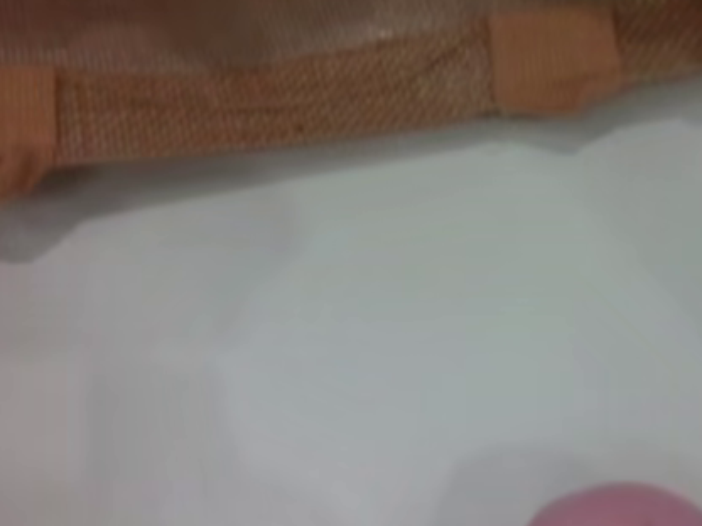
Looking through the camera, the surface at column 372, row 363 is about 0.258 m away.
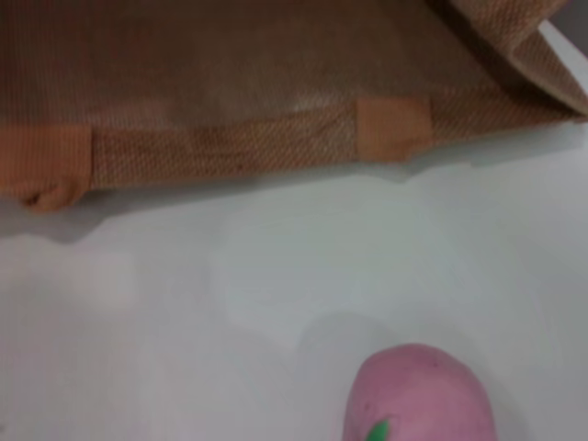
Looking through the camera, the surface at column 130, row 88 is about 0.252 m away.
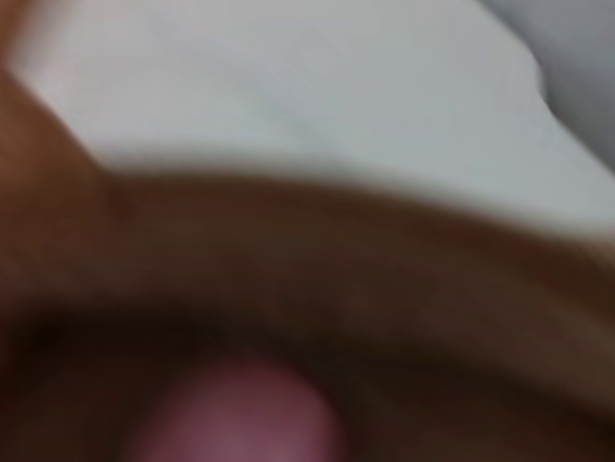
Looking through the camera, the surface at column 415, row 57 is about 0.484 m away.
